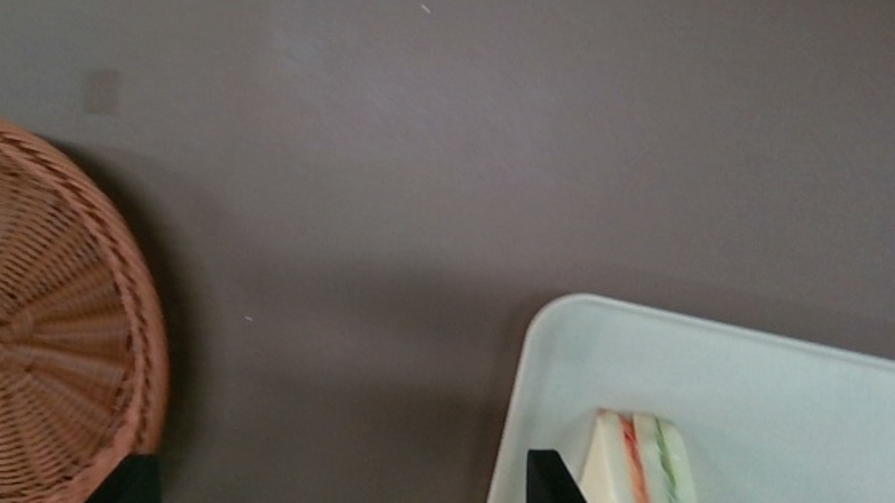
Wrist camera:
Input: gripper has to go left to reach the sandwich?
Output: Nope
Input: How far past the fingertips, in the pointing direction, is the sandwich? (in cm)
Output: 17.4
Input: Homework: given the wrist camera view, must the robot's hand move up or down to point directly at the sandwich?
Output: down
